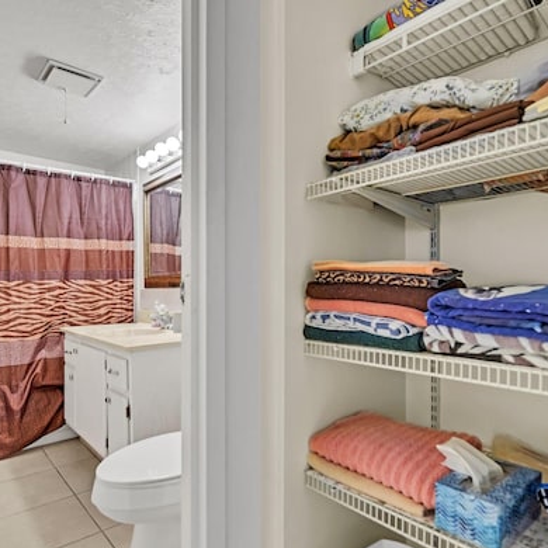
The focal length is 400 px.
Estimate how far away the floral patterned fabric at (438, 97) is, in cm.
87.1
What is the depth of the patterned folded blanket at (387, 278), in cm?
86.5
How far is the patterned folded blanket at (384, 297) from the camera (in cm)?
86.5
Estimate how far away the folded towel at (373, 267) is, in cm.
87.4
